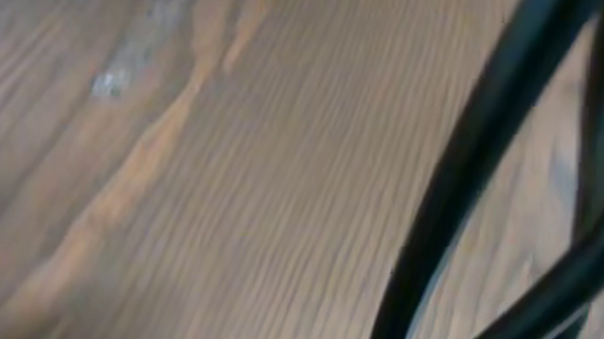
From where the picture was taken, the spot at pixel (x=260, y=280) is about twenty-five centimetres away.
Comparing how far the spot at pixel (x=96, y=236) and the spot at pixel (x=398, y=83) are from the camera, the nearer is the spot at pixel (x=96, y=236).
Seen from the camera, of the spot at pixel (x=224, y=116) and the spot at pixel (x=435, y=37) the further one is the spot at pixel (x=435, y=37).
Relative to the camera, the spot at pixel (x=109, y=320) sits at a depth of twenty-three centimetres.
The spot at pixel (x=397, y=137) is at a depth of thirty centimetres.
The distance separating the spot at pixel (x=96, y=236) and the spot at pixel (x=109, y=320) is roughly four centimetres.
